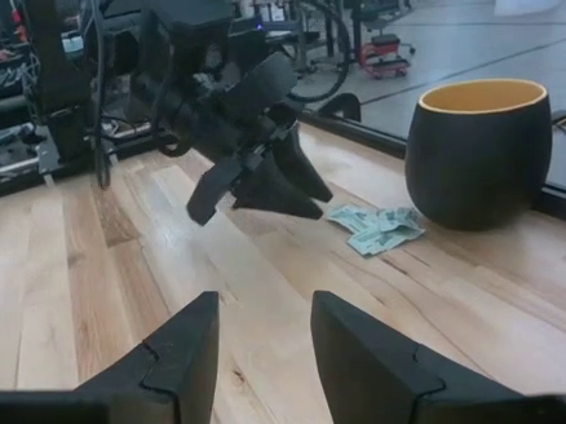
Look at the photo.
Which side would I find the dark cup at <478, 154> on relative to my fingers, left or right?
right
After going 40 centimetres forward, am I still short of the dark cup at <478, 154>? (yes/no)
no
